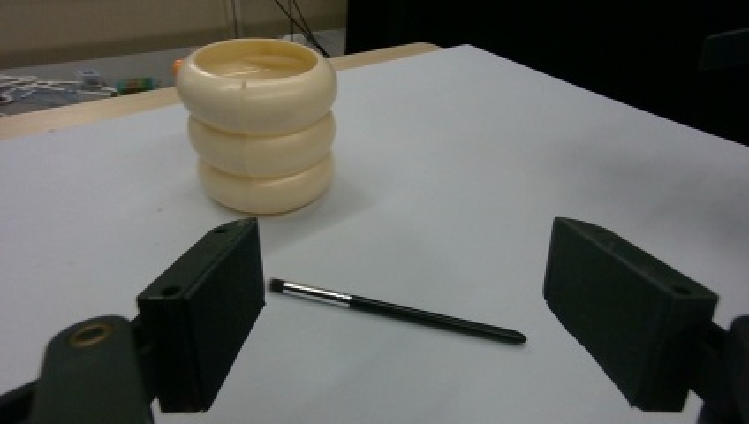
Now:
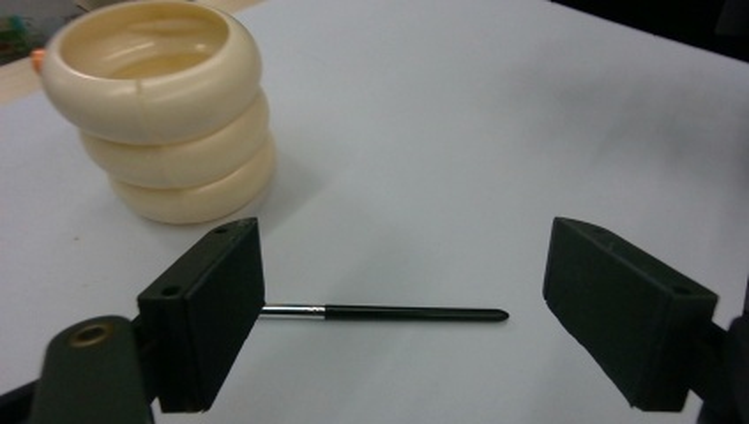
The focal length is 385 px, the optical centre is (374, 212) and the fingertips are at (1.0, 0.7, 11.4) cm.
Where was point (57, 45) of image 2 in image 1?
[193, 56]
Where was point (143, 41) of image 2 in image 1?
[252, 68]
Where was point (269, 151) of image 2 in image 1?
[328, 166]
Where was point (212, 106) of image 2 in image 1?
[292, 110]
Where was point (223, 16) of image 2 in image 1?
[315, 53]
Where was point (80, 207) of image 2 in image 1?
[169, 188]
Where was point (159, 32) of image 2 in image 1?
[264, 64]
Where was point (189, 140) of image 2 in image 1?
[269, 135]
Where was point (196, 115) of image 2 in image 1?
[279, 114]
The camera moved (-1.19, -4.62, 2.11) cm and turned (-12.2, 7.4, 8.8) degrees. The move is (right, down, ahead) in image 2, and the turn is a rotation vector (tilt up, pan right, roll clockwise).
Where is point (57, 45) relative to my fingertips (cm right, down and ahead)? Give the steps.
Match in image 1: (193, 56)
Lens distortion: small
Corrected for the turn = (193, 56) rotated by (12.2, -7.4, -8.8) degrees = (67, -27)
Parallax in y = -27 - 45 = -72 px
Pixels from centre = -27 - 212 = -239 px
Depth = (focal length * move down - pixels from centre * move ahead) / parallax = (385 * (-4.62) - (-239) * 2.11) / (-72) = (-1778.7 - (-504.29)) / (-72) = -1274.41 / (-72) = 17.7 cm
Right of the camera: about -14.7 cm
Down from the camera: about -7.8 cm
Offset = (right, down, depth) - fingertips = (-14.7, -7.8, 17.7) - (1.0, 0.7, 11.4) = (-15.7, -8.5, 6.3) cm
Between the fingers? no
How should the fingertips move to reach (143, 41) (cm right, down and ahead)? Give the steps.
Match in image 1: (252, 68)
Lens distortion: small
Corrected for the turn = (252, 68) rotated by (12.2, -7.4, -8.8) degrees = (145, -18)
Parallax in y = -18 - 41 = -59 px
Pixels from centre = -18 - 212 = -230 px
Depth = (focal length * move down - pixels from centre * move ahead) / parallax = (385 * (-4.62) - (-230) * 2.11) / (-59) = (-1778.7 - (-485.3)) / (-59) = -1293.4 / (-59) = 21.9 cm
Right of the camera: about -13.2 cm
Down from the camera: about -9.9 cm
Offset = (right, down, depth) - fingertips = (-13.2, -9.9, 21.9) - (1.0, 0.7, 11.4) = (-14.2, -10.6, 10.5) cm
Between the fingers? no
